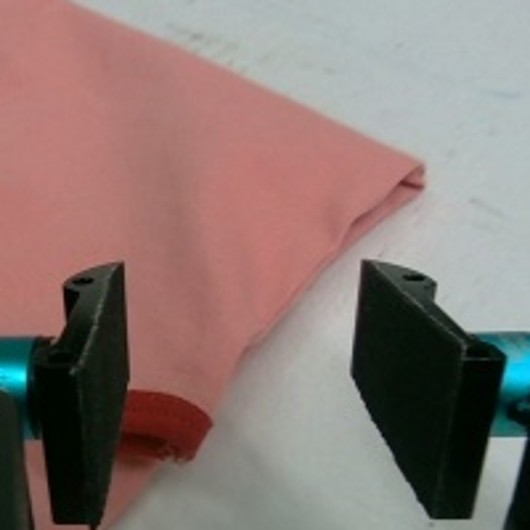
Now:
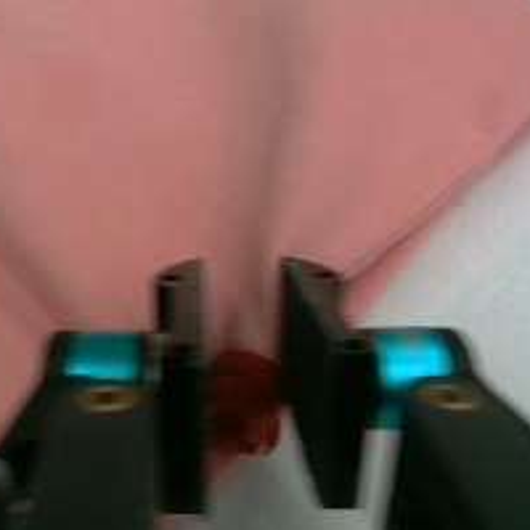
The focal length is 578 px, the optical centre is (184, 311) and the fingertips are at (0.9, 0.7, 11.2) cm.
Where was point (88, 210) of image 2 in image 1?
[22, 304]
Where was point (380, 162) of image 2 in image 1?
[250, 259]
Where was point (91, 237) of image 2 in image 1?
[24, 325]
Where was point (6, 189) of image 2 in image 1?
out of view
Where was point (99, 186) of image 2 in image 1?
[31, 285]
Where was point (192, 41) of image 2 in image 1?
[106, 168]
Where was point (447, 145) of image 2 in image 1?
[301, 244]
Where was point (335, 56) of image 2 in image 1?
[216, 179]
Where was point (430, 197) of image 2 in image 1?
[288, 284]
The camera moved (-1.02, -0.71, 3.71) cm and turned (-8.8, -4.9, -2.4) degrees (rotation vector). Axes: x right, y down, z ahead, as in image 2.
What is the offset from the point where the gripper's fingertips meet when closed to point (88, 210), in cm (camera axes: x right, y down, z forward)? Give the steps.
Same point in image 1: (22, 304)
Lens distortion: small
Without the rotation = (22, 304) rotated by (8.8, 4.9, 2.4) degrees = (75, 210)
Parallax in x = 75 - 88 = -13 px
Pixels from centre = 75 - 184 = -109 px
Depth = (focal length * move right - pixels from centre * move ahead) / parallax = (578 * (-1.02) - (-109) * 3.71) / (-13) = (-589.56 - (-404.39)) / (-13) = -185.17 / (-13) = 14.2 cm
Right of the camera = (x - centre x) * depth / focal length = (88 - 184) * 14.2 / 578 = -2.4 cm
Down from the camera = (y - centre y) * depth / focal length = (210 - 311) * 14.2 / 578 = -2.5 cm
Offset = (right, down, depth) - fingertips = (-2.4, -2.5, 14.2) - (0.9, 0.7, 11.2) = (-3.3, -3.2, 3.0) cm
Is that point where the fingertips would close? no
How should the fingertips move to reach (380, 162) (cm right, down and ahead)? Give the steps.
Same point in image 1: (250, 259)
Lens distortion: small
Without the rotation = (250, 259) rotated by (8.8, 4.9, 2.4) degrees = (307, 170)
Parallax in x = 307 - 380 = -73 px
Pixels from centre = 307 - 184 = 123 px
Depth = (focal length * move right - pixels from centre * move ahead) / parallax = (578 * (-1.02) - 123 * 3.71) / (-73) = (-589.56 - 456.33) / (-73) = -1045.89 / (-73) = 14.3 cm
Right of the camera = (x - centre x) * depth / focal length = (380 - 184) * 14.3 / 578 = 4.8 cm
Down from the camera = (y - centre y) * depth / focal length = (162 - 311) * 14.3 / 578 = -3.7 cm
Offset = (right, down, depth) - fingertips = (4.8, -3.7, 14.3) - (0.9, 0.7, 11.2) = (3.9, -4.4, 3.1) cm
Is that point where the fingertips would close? no
